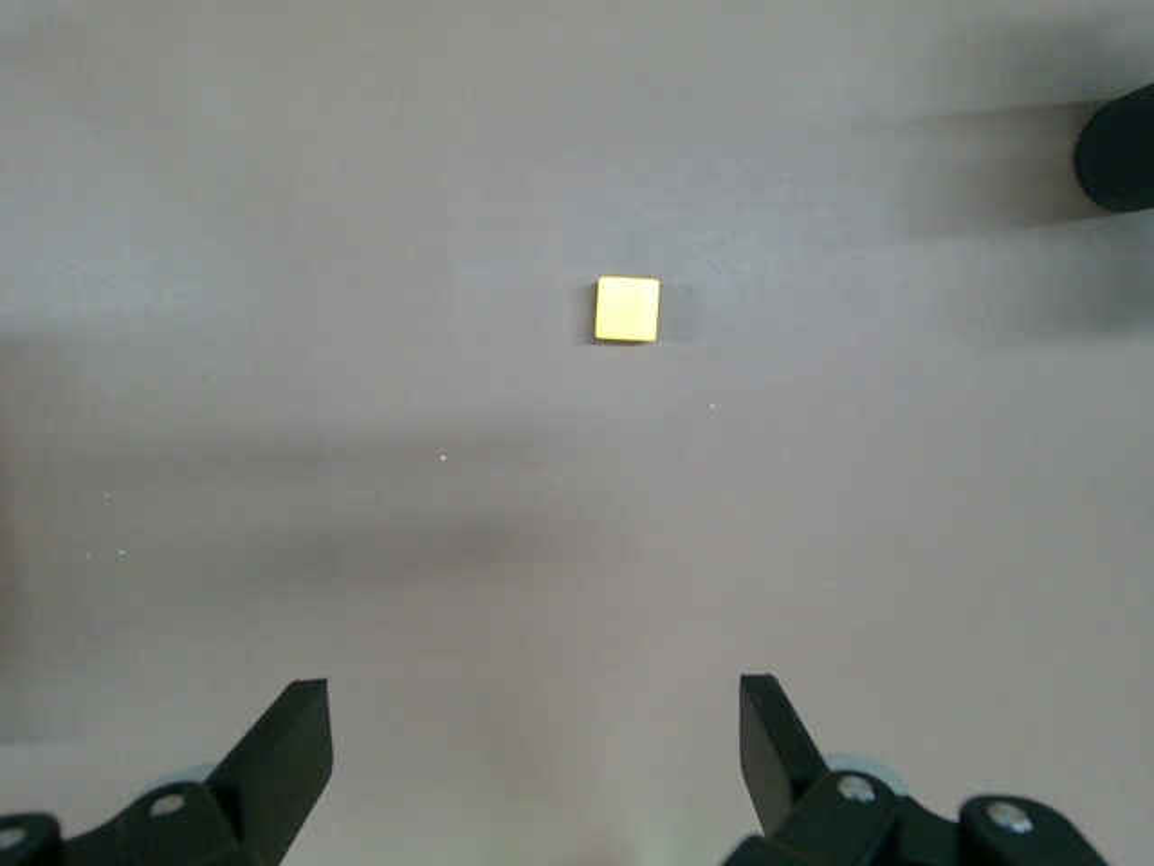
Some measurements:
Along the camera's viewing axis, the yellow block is 583 millimetres out.
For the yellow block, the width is 50 millimetres.
